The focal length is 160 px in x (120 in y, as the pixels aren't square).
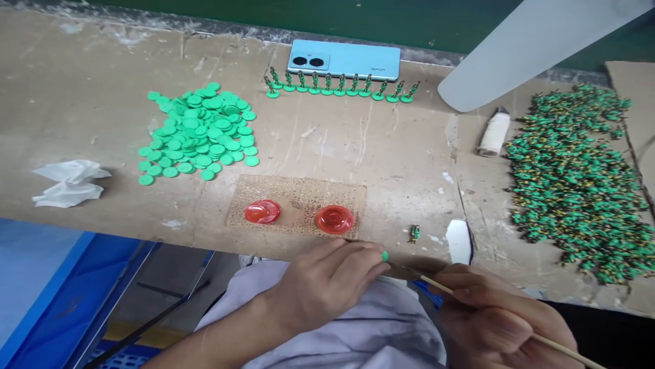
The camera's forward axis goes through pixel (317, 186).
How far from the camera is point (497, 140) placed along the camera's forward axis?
209 millimetres

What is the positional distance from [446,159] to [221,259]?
0.996 m

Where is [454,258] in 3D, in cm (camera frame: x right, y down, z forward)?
(16.4, 11.4, 19.1)

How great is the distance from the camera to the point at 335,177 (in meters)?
0.207

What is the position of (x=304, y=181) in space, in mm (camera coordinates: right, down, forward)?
(-16, -7, 202)

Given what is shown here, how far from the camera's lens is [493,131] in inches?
8.33

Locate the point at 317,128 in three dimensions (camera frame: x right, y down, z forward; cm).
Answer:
(0.1, -10.5, 22.3)

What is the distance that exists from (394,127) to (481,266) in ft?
0.820

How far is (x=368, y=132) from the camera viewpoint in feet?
0.730

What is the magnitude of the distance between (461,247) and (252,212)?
0.251 metres

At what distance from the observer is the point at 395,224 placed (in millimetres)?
197

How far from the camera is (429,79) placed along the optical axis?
0.788ft

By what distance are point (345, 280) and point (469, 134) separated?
288 mm

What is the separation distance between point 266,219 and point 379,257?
0.116 metres

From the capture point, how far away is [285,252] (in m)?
0.188

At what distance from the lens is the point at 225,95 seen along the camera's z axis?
224 mm

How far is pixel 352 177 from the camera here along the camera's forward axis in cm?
20.9

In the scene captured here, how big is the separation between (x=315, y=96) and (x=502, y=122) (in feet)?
0.856
